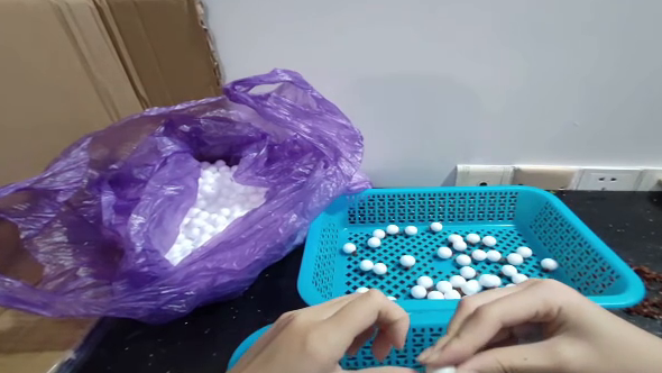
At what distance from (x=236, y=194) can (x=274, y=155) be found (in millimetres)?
83

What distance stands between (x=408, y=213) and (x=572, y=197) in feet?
0.867

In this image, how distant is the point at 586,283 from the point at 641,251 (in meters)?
0.127

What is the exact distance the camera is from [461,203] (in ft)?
1.469

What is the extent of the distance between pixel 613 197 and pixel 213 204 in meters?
0.584

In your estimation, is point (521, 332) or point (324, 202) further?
point (324, 202)

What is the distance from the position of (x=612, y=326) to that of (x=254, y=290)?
0.307 m

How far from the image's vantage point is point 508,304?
19.2 cm

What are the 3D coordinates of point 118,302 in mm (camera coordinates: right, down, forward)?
(-163, 117, 303)

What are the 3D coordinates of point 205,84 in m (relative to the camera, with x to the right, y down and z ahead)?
(-0.159, -0.174, 0.462)

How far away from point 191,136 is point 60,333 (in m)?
0.294

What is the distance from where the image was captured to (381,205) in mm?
454

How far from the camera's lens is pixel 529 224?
0.426 metres

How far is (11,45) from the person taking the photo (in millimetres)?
383

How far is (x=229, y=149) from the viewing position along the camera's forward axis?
0.525 metres

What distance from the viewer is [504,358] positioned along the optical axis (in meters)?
0.187

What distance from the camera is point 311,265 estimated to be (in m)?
0.339

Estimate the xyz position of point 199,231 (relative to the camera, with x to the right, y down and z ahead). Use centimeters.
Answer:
(-14.8, 6.6, 43.2)

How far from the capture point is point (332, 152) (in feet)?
1.166
